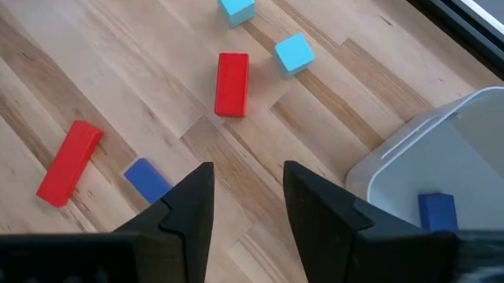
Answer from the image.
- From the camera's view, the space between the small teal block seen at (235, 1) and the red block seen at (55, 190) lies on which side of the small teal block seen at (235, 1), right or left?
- left
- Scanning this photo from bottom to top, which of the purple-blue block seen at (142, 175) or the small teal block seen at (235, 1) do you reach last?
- the small teal block
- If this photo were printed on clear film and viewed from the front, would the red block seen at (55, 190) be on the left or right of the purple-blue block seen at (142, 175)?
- left
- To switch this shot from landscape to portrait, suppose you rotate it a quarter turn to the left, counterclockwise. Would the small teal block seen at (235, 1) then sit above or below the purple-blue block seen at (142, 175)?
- above
